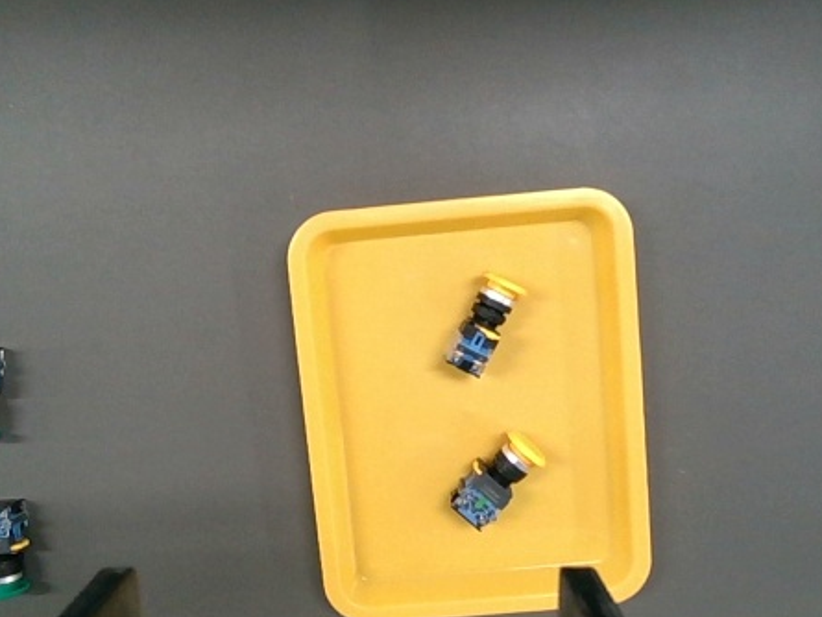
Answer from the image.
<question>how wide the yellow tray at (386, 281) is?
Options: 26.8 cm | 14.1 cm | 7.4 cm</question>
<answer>26.8 cm</answer>
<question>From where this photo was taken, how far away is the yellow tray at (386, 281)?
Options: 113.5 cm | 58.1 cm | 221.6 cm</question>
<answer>58.1 cm</answer>
